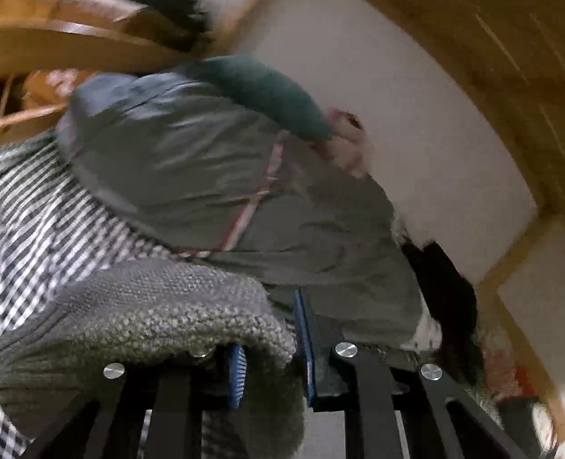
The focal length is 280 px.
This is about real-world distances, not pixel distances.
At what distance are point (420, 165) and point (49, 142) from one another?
133.3 cm

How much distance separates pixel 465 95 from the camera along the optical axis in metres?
0.987

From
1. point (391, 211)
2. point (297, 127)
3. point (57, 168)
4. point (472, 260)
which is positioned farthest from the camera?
point (472, 260)

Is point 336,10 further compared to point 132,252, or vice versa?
point 336,10

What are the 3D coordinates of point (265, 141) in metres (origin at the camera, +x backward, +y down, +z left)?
(-0.623, -0.204, 0.038)

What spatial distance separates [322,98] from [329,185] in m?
0.490

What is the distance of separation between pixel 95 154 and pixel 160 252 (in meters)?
0.184

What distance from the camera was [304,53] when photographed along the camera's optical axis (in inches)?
37.73

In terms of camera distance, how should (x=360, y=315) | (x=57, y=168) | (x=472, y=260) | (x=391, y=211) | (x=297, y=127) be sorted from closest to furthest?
1. (x=57, y=168)
2. (x=360, y=315)
3. (x=297, y=127)
4. (x=391, y=211)
5. (x=472, y=260)

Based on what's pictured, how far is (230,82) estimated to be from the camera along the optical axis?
2.018ft

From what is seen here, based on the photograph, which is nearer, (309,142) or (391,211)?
(309,142)

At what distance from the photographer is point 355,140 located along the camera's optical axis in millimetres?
1017

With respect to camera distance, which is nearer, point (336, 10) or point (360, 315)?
point (360, 315)

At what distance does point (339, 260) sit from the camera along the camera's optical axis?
52.3 centimetres

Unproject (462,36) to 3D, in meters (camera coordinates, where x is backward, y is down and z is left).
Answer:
(-0.677, -0.710, -0.670)

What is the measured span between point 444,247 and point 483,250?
0.314 meters

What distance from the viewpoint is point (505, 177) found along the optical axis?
1.144m

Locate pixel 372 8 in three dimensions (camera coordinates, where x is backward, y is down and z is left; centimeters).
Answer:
(-84.7, -92.1, -38.3)

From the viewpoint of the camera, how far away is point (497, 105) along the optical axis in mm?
945

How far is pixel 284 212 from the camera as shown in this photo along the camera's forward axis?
20.35 inches

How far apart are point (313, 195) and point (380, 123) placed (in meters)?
0.696

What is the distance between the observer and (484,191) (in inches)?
46.94

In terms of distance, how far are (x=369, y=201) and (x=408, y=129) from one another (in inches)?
18.70
